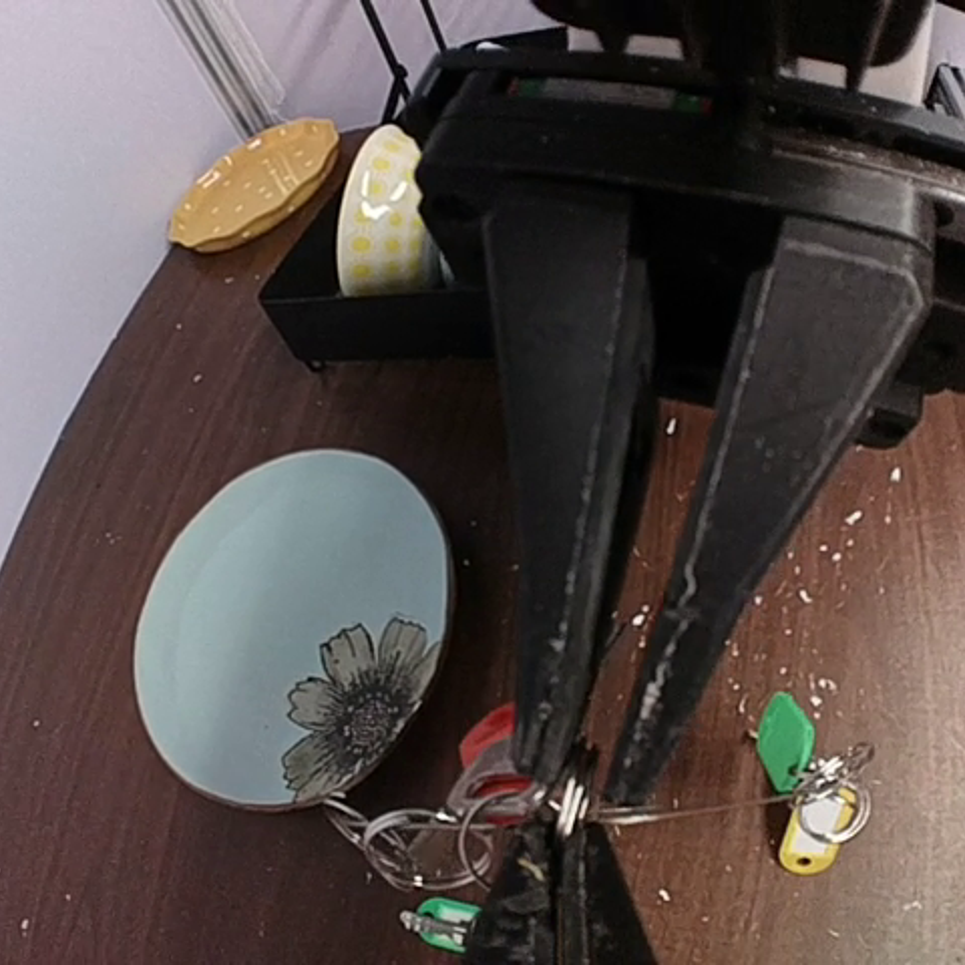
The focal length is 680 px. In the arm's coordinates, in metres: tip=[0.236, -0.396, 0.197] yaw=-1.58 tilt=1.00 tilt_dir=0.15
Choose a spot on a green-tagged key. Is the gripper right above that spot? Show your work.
Green-tagged key: pixel (787, 734)
Where the gripper would land: (669, 860)
Offset right in the image ≈ 0.051 m
Offset up in the image ≈ 0.047 m
Image right, in the arm's axes = (cos(yaw), sin(yaw)) = (cos(-1.58), sin(-1.58)) = (-0.009, -1.000)
Image up, in the arm's axes = (-sin(yaw), cos(yaw)) = (1.000, -0.009)
Move = offset right × image right + offset up × image up = 0.051 × (-0.009, -1.000) + 0.047 × (1.000, -0.009) = (0.047, -0.051) m
New position = tip + move = (0.236, -0.396) + (0.047, -0.051) = (0.283, -0.447) m
Distance to move = √(0.047² + (-0.051)²) = 0.069 m
Lined up (within 0.02 m)? 0.069 ≥ 0.02, so no
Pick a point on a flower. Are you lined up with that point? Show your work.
Flower: pixel (354, 708)
Where the gripper would land: (669, 860)
Offset right in the image ≈ -0.141 m
Offset up in the image ≈ 0.068 m
Image right, in the arm's axes = (cos(yaw), sin(yaw)) = (cos(-1.58), sin(-1.58)) = (-0.009, -1.000)
Image up, in the arm's axes = (-sin(yaw), cos(yaw)) = (1.000, -0.009)
Move = offset right × image right + offset up × image up = -0.141 × (-0.009, -1.000) + 0.068 × (1.000, -0.009) = (0.069, 0.140) m
New position = tip + move = (0.236, -0.396) + (0.069, 0.140) = (0.305, -0.256) m
Distance to move = √(0.069² + 0.140²) = 0.156 m
Lined up (within 0.02 m)? 0.156 ≥ 0.02, so no
